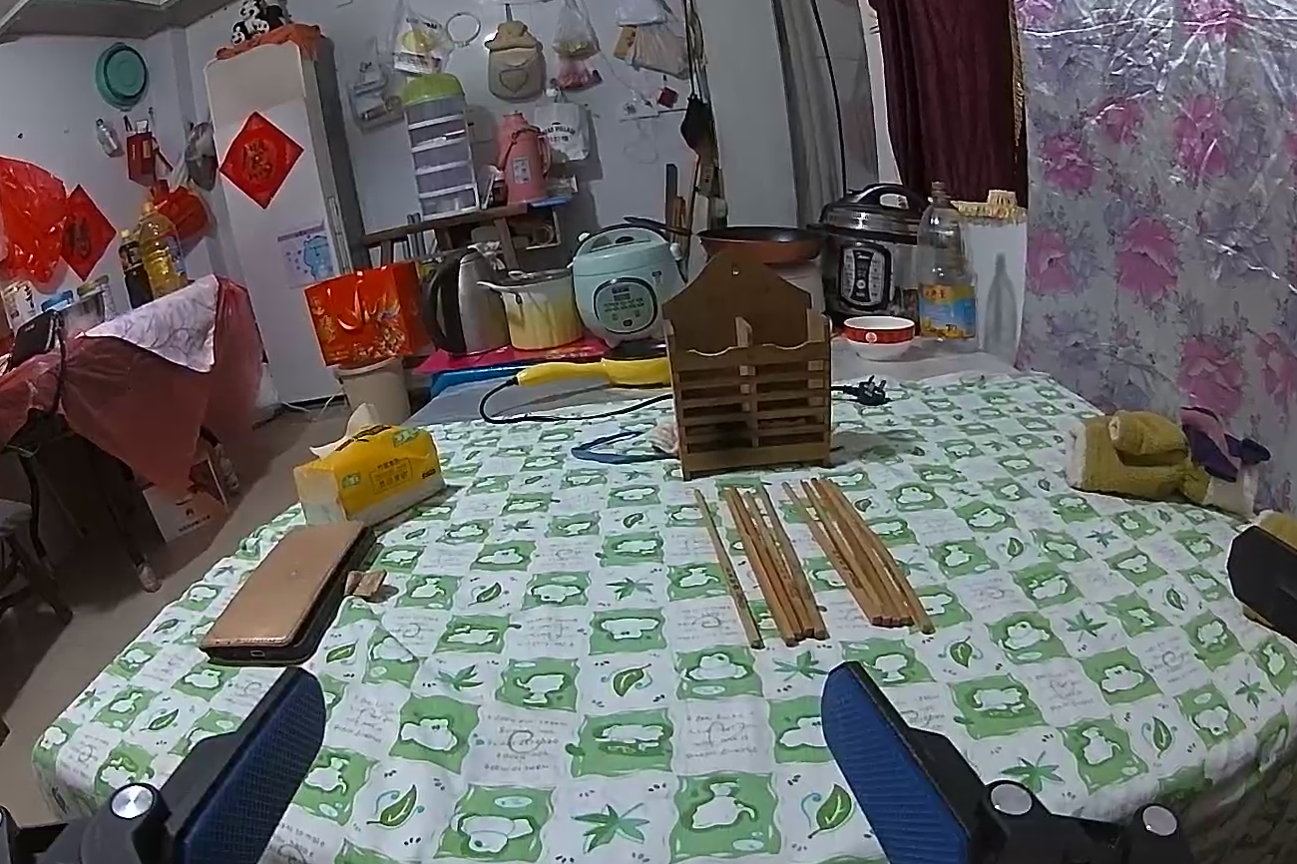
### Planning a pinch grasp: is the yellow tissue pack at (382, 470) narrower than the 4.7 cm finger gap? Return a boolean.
false

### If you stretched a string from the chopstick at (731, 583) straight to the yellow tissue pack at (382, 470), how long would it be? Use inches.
I'd say 12.9 in.

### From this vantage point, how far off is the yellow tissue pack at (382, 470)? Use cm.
Approximately 54.1 cm.

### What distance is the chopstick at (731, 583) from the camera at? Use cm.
Depth: 38.5 cm.

